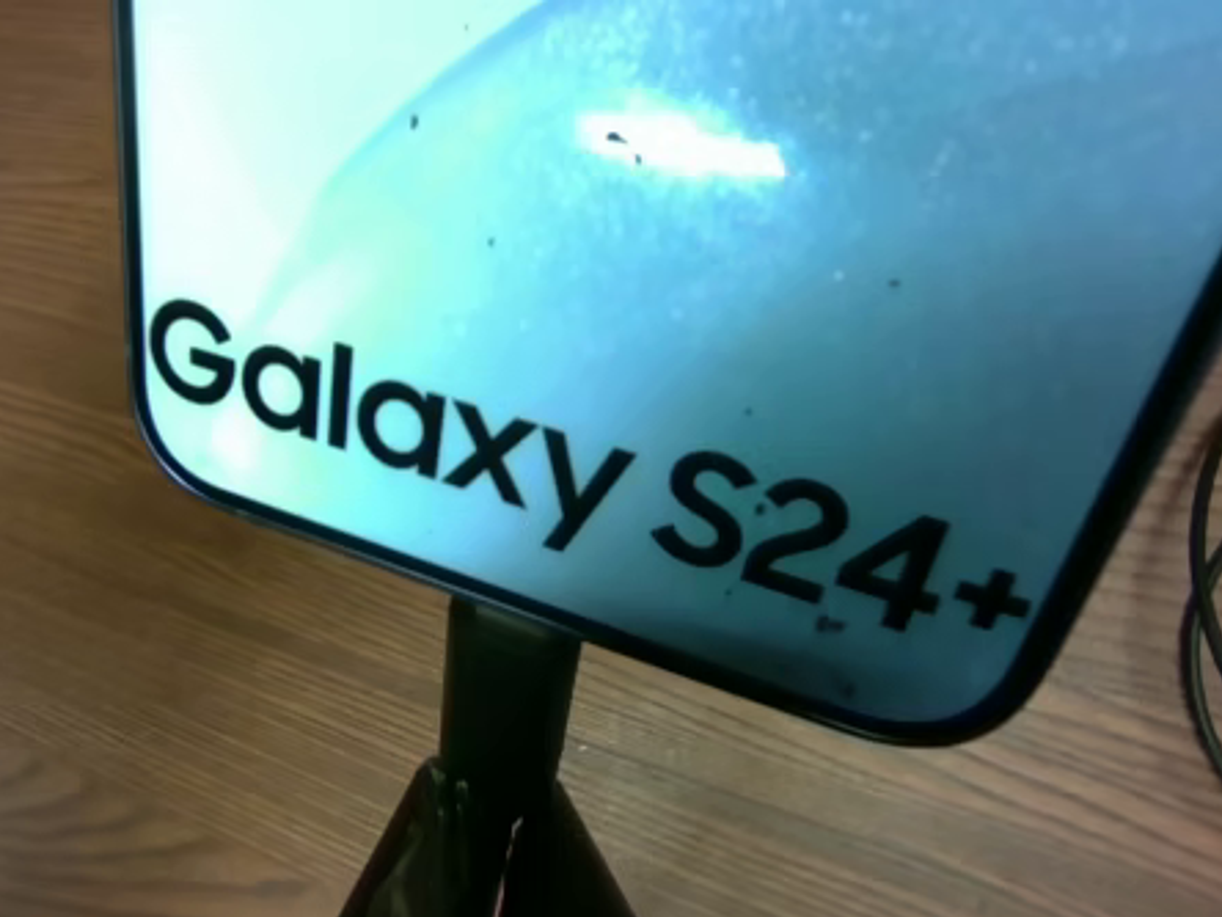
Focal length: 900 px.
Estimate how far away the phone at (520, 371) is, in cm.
5.8
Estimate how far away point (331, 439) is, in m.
0.064
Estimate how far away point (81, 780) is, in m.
0.394
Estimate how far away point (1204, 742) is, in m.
0.294
